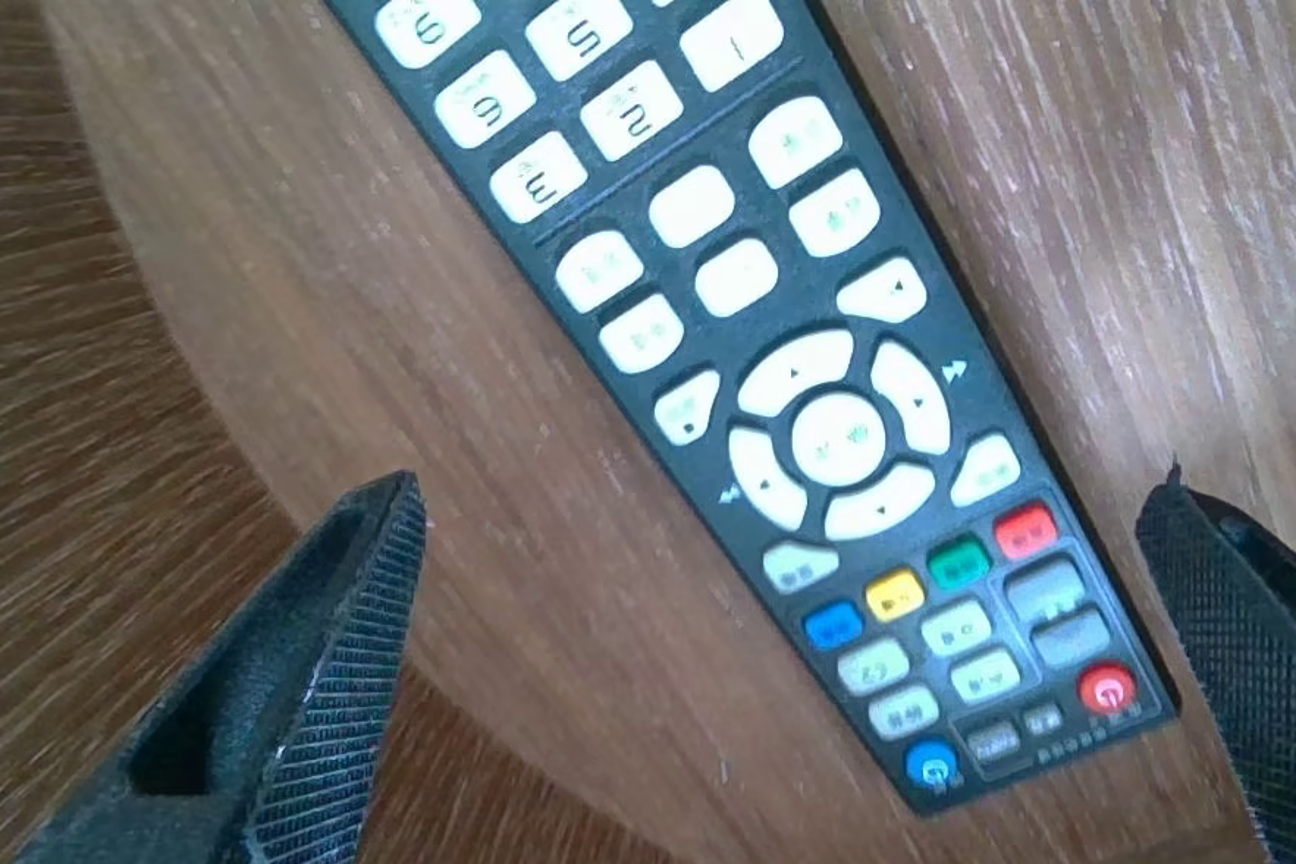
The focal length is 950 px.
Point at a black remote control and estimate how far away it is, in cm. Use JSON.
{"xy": [785, 367], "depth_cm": 13.1}
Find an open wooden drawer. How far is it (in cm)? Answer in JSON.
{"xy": [419, 367], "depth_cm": 15.2}
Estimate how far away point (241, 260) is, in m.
0.147
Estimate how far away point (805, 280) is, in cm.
12.5
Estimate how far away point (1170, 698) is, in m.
0.150
